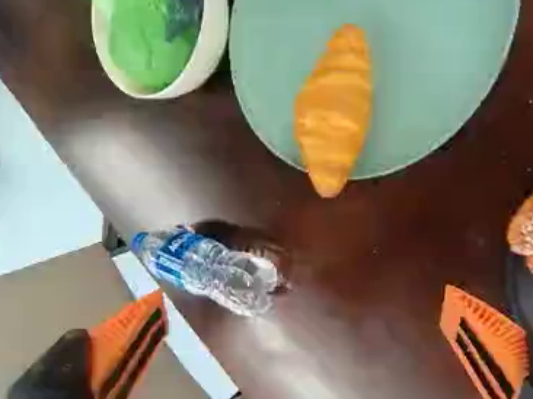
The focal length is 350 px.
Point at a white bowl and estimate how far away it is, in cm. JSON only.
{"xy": [213, 26], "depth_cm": 32.8}
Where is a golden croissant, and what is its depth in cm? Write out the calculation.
Pixel: (334, 102)
Opposite edges: (326, 197), (339, 29)
Apparent size = sqrt((339 - 326)^2 + (197 - 29)^2) = 169 px
True size: about 14.0 cm
Distance = focal length * true size / apparent size = 350 * 14.0 / 169 = 29.0 cm
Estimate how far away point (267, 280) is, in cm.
36.3
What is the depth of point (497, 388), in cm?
13.0
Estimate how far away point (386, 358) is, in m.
0.34
